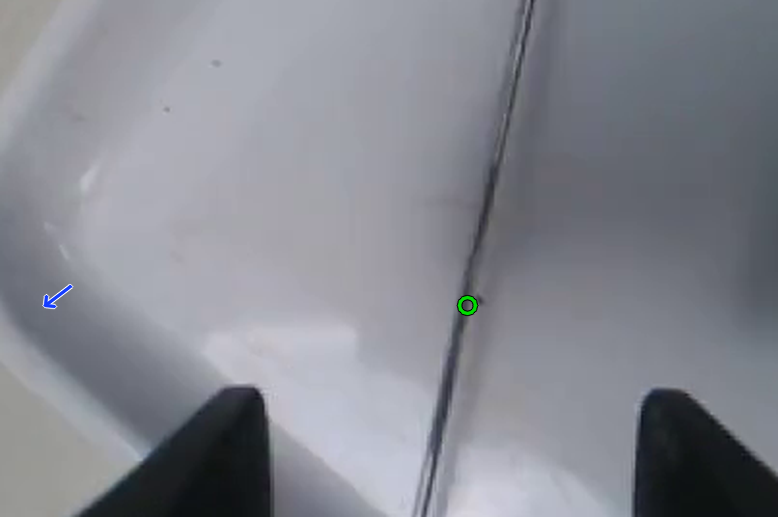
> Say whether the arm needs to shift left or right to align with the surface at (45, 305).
Left
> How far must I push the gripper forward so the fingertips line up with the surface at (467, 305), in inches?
1.8 inches
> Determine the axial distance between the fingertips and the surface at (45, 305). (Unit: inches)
2.0 inches
